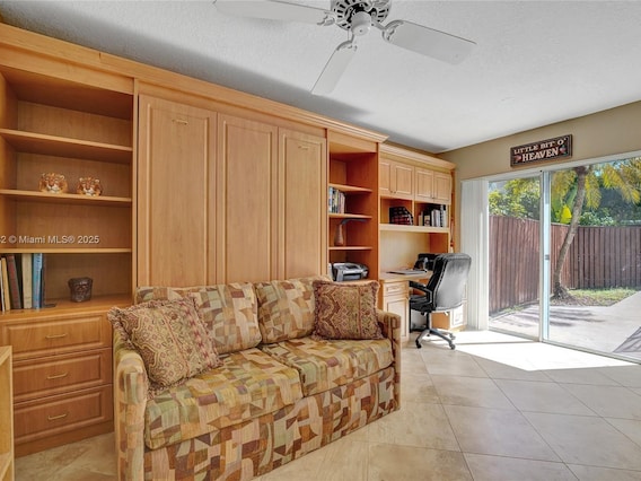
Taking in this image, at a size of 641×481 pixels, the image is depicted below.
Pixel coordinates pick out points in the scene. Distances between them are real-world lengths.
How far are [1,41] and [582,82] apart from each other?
4.03 meters

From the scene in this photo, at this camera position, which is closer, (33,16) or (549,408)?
(33,16)

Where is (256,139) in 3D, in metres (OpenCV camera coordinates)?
(-0.53, -0.84, 2.72)

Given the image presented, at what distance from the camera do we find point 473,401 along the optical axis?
99.0 inches

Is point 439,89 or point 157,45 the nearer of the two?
point 157,45

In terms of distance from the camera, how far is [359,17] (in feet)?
5.09

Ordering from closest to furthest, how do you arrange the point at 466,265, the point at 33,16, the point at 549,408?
the point at 33,16 < the point at 549,408 < the point at 466,265

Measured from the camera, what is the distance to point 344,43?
1.75 meters

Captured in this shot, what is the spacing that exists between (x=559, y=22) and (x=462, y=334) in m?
3.44

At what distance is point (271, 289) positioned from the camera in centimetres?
251

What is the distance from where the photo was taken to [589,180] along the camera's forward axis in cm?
363

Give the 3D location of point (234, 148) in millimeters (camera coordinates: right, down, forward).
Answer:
(-686, -728, 2605)

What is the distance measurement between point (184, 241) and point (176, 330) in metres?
0.79

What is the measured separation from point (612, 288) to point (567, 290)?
400 millimetres

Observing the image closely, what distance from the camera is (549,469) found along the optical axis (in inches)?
69.5

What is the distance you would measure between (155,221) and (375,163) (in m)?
2.34

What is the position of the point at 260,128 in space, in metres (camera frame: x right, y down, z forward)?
(-0.51, -0.93, 2.74)

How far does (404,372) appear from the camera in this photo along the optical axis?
3.05 meters

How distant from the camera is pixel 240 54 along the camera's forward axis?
2.32 metres

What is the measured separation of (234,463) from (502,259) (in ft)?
13.6

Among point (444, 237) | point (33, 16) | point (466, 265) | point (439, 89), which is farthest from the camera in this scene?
point (444, 237)

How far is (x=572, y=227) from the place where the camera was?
149 inches

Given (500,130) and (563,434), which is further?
(500,130)
